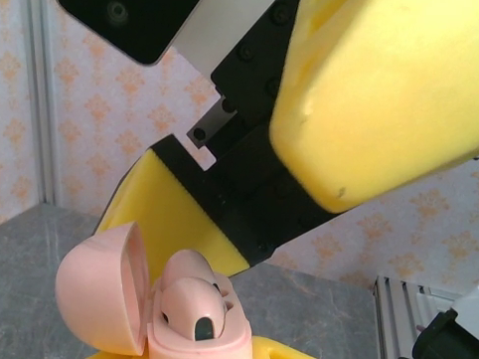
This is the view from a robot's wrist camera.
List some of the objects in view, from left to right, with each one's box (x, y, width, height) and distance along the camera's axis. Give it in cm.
pink wireless earbud: [160, 276, 66, 65], 7.1 cm
pink wireless earbud: [160, 250, 57, 40], 8.4 cm

